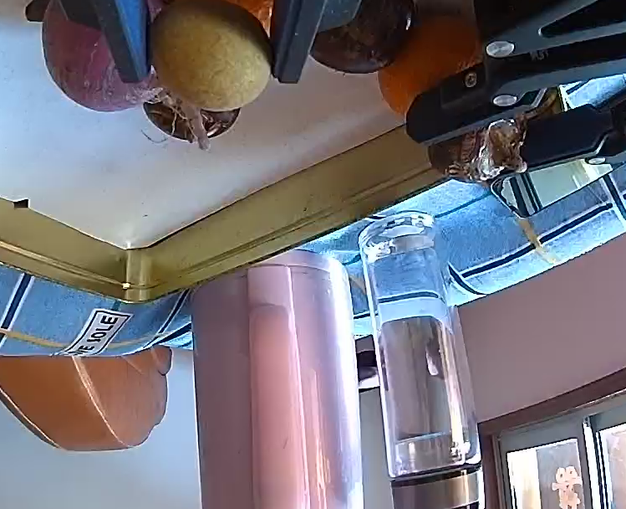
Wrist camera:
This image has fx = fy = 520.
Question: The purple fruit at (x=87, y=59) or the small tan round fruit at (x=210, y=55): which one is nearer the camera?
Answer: the small tan round fruit

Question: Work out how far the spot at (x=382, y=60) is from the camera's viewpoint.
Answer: 17.7 cm

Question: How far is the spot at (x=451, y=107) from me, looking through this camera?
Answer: 15.4 cm

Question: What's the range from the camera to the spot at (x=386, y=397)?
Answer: 34.5 cm

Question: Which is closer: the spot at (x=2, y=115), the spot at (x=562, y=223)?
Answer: the spot at (x=2, y=115)

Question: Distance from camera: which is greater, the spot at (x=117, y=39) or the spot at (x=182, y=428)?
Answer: the spot at (x=182, y=428)

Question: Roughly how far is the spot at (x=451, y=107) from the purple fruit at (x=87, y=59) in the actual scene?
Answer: 11.4 cm

